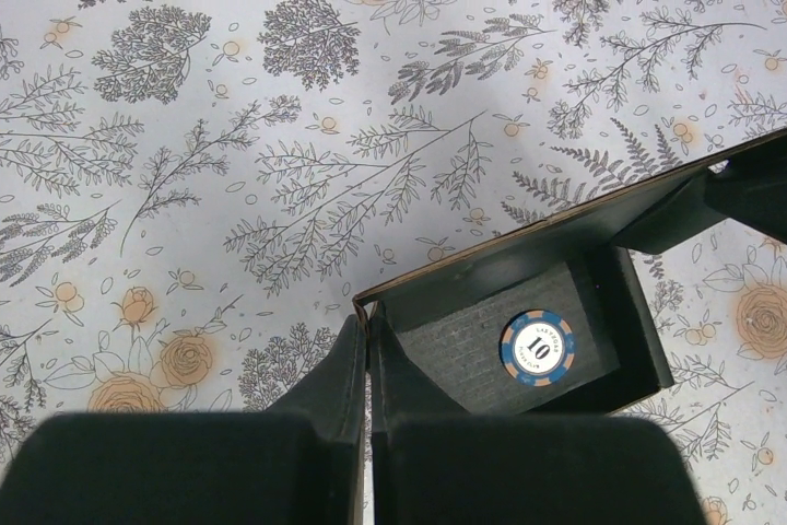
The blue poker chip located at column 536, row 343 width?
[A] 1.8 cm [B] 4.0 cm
B
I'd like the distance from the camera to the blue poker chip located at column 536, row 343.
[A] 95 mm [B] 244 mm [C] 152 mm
B
